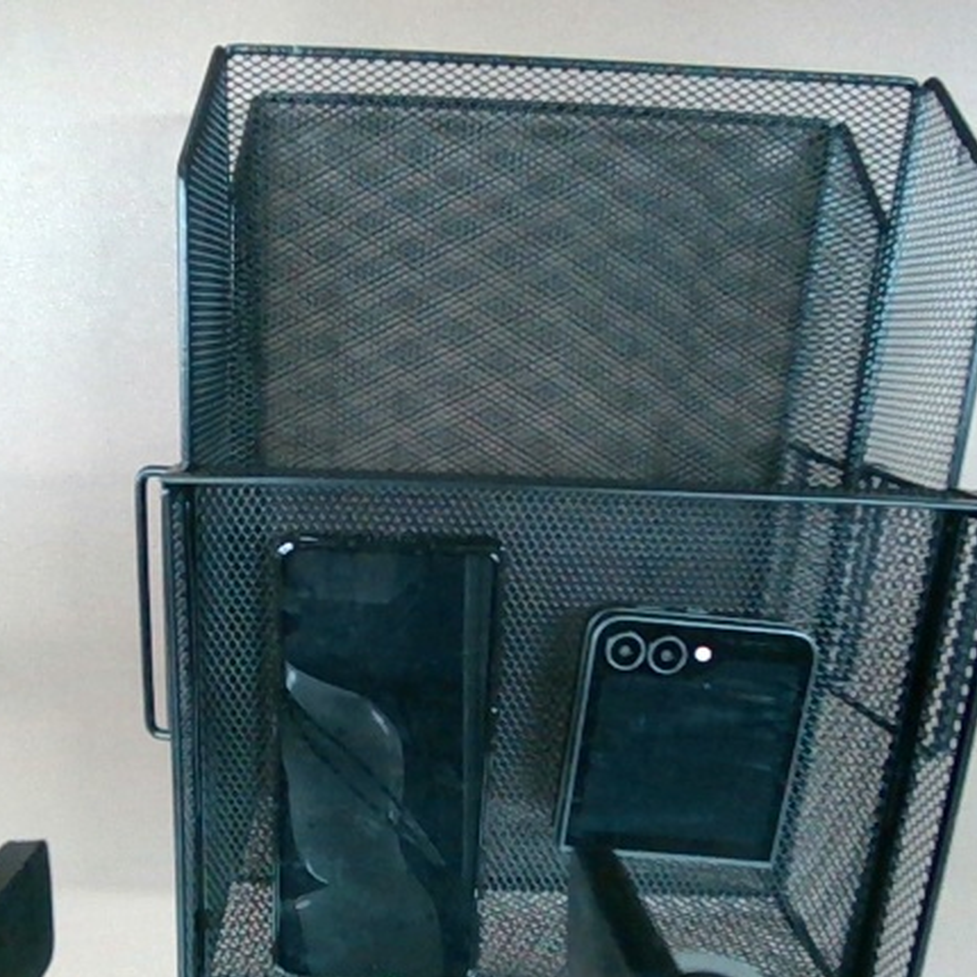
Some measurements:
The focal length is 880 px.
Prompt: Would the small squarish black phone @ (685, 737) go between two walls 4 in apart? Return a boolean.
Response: True

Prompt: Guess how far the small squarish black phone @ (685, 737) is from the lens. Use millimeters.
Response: 279 mm.

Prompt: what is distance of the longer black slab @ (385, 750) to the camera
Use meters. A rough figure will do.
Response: 0.29 m.

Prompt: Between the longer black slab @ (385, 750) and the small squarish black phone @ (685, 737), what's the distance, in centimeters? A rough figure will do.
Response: 10 cm.

